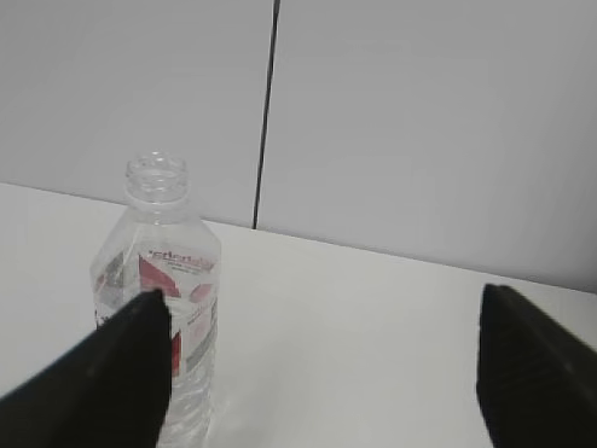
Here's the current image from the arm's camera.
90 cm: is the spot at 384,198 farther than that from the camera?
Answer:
no
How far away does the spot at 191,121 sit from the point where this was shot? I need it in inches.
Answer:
22.3 in
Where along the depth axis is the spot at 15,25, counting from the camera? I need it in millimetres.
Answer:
538 mm
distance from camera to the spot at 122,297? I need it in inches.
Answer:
12.3 in
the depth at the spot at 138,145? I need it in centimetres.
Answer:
59.3 cm
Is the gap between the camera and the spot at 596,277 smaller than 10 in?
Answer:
no
